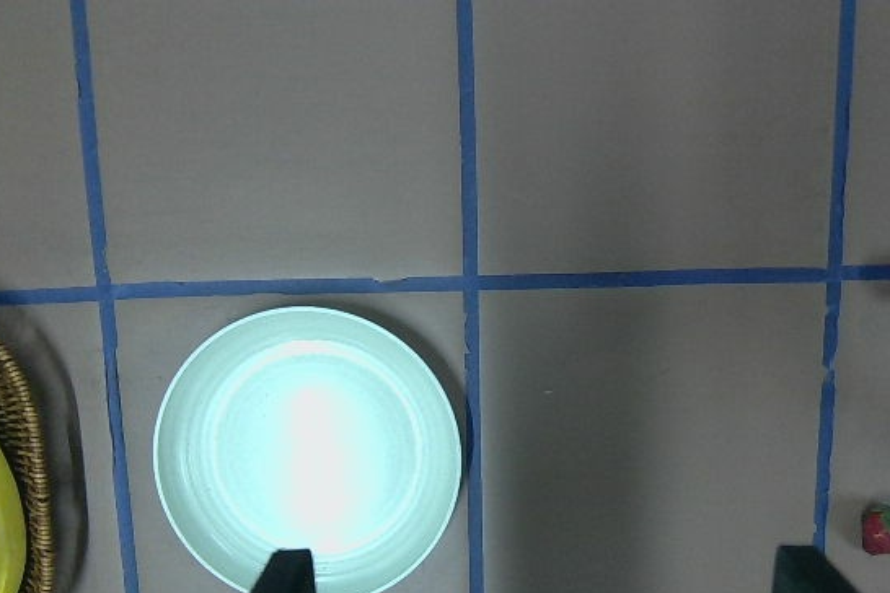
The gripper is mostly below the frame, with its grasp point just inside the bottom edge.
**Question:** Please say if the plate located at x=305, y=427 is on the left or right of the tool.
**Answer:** Hmm, left.

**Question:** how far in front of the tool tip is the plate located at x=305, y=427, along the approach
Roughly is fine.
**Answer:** Still 13 inches.

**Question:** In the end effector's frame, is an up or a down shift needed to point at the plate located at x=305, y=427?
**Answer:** Go down.

